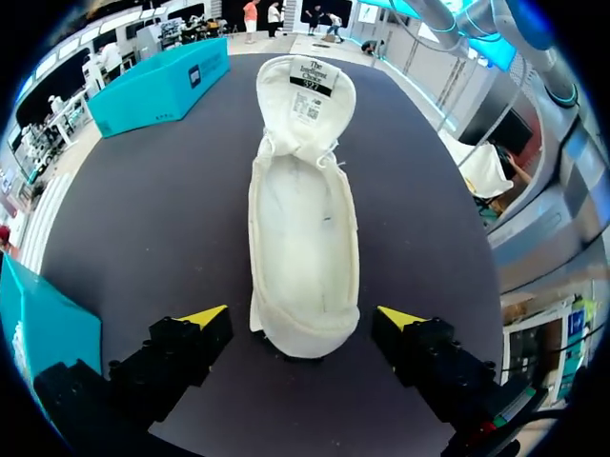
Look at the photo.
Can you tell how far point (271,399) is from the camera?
Around 6 inches.
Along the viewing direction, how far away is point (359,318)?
About 8 inches from the camera.
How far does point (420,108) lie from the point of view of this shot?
Roughly 91 inches.
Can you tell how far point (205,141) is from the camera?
Roughly 12 inches.
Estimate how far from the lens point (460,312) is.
Maybe 8 inches.
